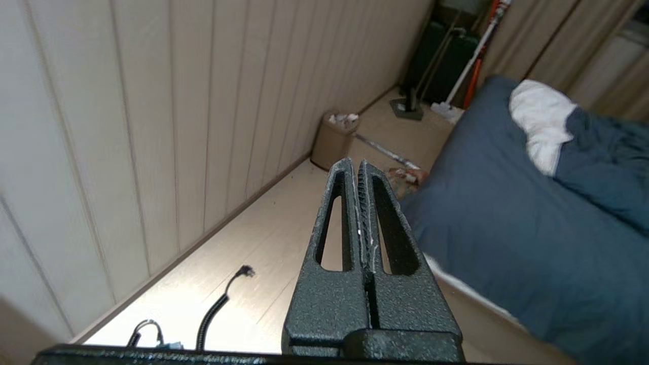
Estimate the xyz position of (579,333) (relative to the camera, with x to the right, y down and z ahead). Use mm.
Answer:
(799, 472, 1014)

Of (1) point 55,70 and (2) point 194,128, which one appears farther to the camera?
(2) point 194,128

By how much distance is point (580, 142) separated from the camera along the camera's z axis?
1.420 metres

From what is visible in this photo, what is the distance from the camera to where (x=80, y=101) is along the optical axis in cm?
54.3

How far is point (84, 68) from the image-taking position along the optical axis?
20.56 inches

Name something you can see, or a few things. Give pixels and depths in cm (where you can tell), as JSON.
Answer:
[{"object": "blue bed", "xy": [532, 212], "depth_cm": 110.2}, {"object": "bin", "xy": [334, 139]}]

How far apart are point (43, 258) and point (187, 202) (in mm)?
352

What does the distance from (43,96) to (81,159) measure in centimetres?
14.5

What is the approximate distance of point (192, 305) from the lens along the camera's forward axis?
1.024 meters

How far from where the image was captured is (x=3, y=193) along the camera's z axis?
51.0cm

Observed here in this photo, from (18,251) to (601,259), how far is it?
4.932ft

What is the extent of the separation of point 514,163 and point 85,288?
1.429 m

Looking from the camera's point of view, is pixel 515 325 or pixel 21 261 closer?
pixel 21 261

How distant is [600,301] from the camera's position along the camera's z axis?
3.136 feet

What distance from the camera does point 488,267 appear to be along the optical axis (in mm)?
1059

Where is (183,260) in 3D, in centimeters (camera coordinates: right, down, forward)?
(-49.0, 26.5, 111.6)

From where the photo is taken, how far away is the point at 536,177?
1.275 meters

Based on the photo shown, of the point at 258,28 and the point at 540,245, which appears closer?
the point at 258,28
